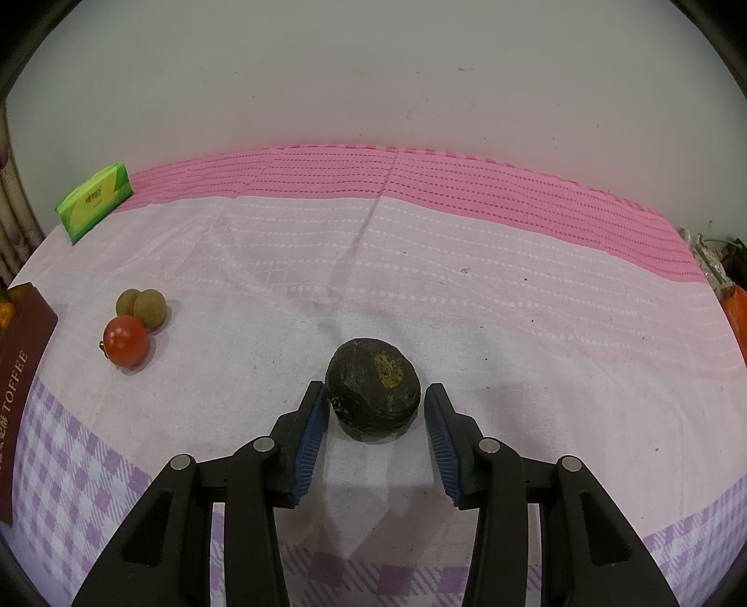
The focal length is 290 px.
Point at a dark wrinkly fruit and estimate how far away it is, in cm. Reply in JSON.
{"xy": [372, 382], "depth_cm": 10.3}
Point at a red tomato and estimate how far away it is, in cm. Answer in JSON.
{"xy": [133, 334], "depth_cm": 12.0}
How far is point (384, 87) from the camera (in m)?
0.269
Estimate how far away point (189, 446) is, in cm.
10.5
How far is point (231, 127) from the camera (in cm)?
31.8
